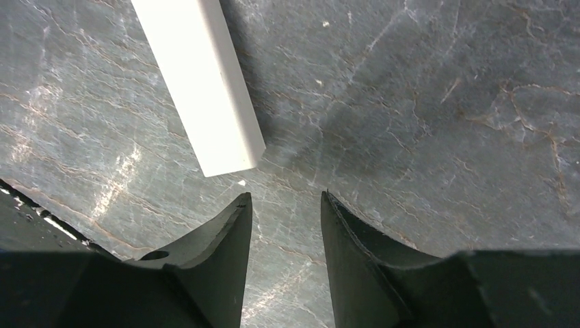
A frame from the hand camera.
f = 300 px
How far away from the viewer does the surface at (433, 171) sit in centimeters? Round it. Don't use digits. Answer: sixteen centimetres
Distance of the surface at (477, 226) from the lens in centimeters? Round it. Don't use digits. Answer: seventeen centimetres
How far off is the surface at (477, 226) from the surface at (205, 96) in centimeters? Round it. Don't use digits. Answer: sixteen centimetres
